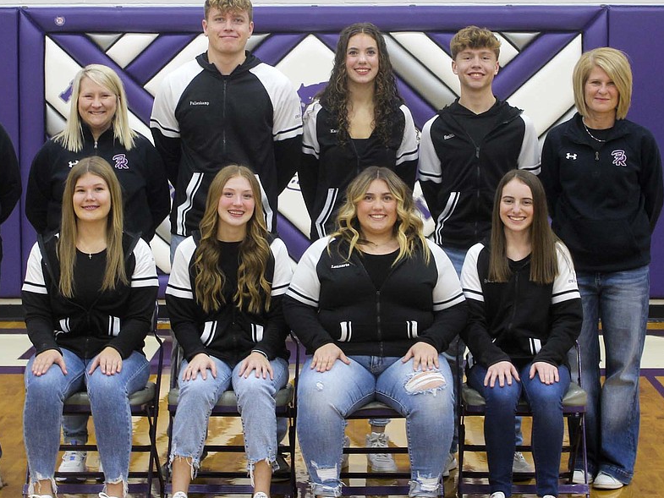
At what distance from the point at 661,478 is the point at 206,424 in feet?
5.34

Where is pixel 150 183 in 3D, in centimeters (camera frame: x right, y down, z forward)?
(-64, -23, 383)

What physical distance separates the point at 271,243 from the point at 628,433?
1381 mm

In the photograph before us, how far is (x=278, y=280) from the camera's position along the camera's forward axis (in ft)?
11.6

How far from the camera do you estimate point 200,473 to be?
11.7ft

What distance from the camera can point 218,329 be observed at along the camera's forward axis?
3.50 meters

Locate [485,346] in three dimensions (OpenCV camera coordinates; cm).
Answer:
(48, 31, 347)

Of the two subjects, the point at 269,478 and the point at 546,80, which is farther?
the point at 546,80

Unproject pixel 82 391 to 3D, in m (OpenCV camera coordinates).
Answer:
(-0.78, 0.45, 3.40)

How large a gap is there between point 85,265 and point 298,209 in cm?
314

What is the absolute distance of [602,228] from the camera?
3.66 meters

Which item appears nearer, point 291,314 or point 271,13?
point 291,314

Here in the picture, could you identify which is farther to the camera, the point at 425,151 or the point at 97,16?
the point at 97,16

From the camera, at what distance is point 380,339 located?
3.45 meters

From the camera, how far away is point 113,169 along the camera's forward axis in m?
3.71

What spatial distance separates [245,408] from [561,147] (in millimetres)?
1389

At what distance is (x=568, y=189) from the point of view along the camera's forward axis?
371cm

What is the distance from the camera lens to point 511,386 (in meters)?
3.37

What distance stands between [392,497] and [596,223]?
1.13m

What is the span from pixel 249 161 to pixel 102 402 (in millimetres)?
1006

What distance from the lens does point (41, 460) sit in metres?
3.28
